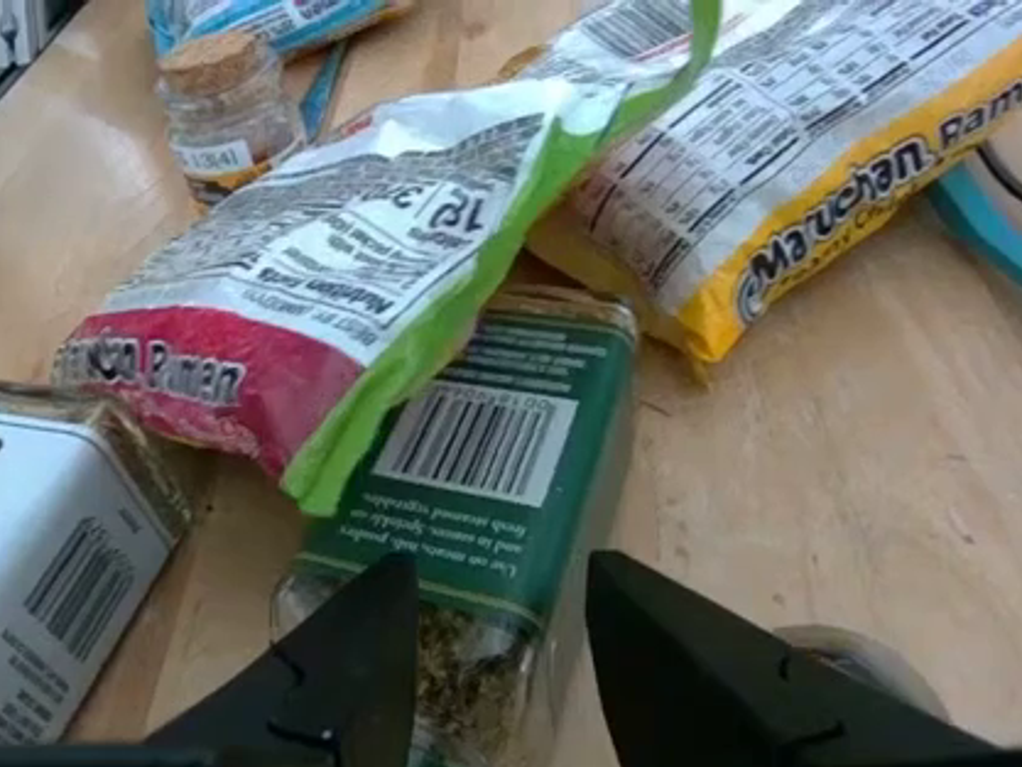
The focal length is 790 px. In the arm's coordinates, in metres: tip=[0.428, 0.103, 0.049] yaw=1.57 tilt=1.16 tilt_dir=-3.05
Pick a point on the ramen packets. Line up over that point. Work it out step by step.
Ramen packets: pixel (322, 270)
Where the gripper would land: (504, 600)
Offset right in the picture: about -0.023 m
Offset up in the picture: about 0.048 m
Picture right, in the arm's axes = (cos(yaw), sin(yaw)) = (cos(1.57), sin(1.57)) = (0.001, 1.000)
Picture up, in the arm's axes = (-sin(yaw), cos(yaw)) = (-1.000, 0.001)
Move = offset right * picture right + offset up * picture up = -0.023 * (0.001, 1.000) + 0.048 * (-1.000, 0.001) = (-0.048, -0.023) m
Target = tip + move = (0.428, 0.103) + (-0.048, -0.023) = (0.380, 0.080) m
Distance to move = sqrt((-0.048)^2 + (-0.023)^2) = 0.053 m
Lined up already (within 0.02 m)? 0.053 >= 0.02, so no
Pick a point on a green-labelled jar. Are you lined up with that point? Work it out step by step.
Green-labelled jar: pixel (479, 501)
Where the gripper would land: (504, 600)
Offset right in the picture: about -0.003 m
Offset up in the picture: about 0.018 m
Picture right, in the arm's axes = (cos(yaw), sin(yaw)) = (cos(1.57), sin(1.57)) = (0.001, 1.000)
Picture up, in the arm's axes = (-sin(yaw), cos(yaw)) = (-1.000, 0.001)
Move = offset right * picture right + offset up * picture up = -0.003 * (0.001, 1.000) + 0.018 * (-1.000, 0.001) = (-0.018, -0.003) m
Target = tip + move = (0.428, 0.103) + (-0.018, -0.003) = (0.410, 0.100) m
Distance to move = sqrt((-0.018)^2 + (-0.003)^2) = 0.018 m
Lined up (within 0.02 m)? 0.018 < 0.02, so yes
